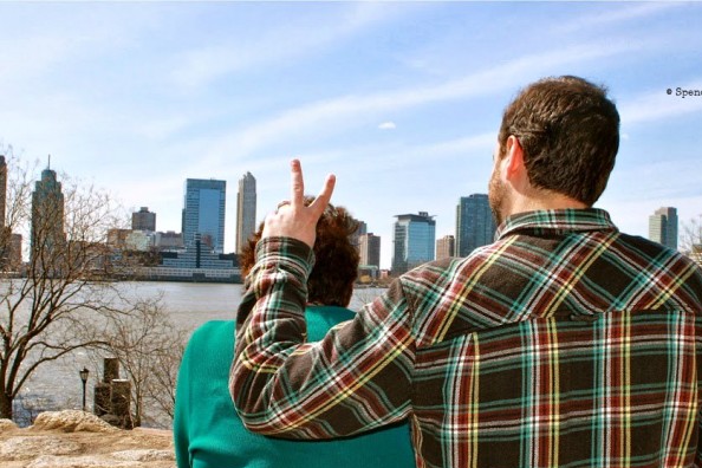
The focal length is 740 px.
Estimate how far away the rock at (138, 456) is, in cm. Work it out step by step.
Edges: (110, 455), (174, 455)
True span ≈ 22.6 cm
Apparent span = 174 − 110 = 64 px
Distance = focal length × true span ÷ apparent span = 740 × 22.6 ÷ 64 = 261.3 cm
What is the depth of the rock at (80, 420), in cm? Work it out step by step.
Edges: (32, 428), (117, 428)
True span ≈ 36.4 cm
Apparent span = 117 − 32 = 85 px
Distance = focal length × true span ÷ apparent span = 740 × 36.4 ÷ 85 = 316.9 cm
